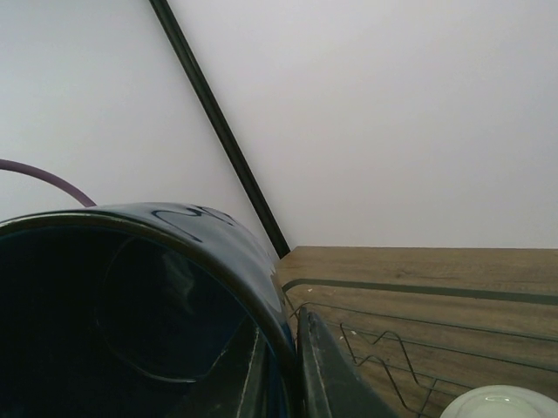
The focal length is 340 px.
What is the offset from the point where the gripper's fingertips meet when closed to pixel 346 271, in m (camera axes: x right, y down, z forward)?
(0.139, 0.092, 0.597)

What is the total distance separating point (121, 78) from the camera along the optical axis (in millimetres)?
763

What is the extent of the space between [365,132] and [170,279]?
53.1cm

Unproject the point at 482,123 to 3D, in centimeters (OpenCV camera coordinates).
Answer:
(28.3, -11.8, 46.4)

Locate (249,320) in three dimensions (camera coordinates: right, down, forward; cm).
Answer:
(-0.7, 2.7, 8.3)

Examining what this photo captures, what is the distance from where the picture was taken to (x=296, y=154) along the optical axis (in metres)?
0.761

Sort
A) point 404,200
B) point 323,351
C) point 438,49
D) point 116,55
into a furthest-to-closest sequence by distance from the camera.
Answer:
point 116,55, point 404,200, point 438,49, point 323,351

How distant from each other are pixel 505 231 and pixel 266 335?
0.565 meters

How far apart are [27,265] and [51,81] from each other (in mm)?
743

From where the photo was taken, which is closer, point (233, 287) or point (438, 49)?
point (233, 287)

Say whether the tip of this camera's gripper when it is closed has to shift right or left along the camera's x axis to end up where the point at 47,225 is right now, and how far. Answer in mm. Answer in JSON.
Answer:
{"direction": "left", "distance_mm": 49}

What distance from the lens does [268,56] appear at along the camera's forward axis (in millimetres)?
677

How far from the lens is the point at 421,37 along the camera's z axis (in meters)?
0.465

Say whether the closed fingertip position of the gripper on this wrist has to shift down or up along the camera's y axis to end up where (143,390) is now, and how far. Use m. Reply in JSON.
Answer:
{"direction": "down", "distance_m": 0.038}

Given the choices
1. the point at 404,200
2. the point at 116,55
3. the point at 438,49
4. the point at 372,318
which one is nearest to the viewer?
the point at 438,49

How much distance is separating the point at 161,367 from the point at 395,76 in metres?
0.516

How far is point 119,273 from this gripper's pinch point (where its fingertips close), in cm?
8.1

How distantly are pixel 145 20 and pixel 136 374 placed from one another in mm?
879

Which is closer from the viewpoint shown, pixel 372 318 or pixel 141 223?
pixel 141 223

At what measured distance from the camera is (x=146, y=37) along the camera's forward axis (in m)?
0.801

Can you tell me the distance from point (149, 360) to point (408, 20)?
515mm

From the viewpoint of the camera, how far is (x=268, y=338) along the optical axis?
0.244 feet

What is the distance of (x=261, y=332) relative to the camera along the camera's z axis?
76mm

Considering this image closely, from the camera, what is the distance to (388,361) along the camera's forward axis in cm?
42.6

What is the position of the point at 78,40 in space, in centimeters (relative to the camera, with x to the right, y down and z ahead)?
(-42.0, -35.5, 70.9)

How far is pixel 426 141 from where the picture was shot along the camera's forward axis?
53.3cm

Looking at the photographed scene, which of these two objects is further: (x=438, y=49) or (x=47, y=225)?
(x=438, y=49)
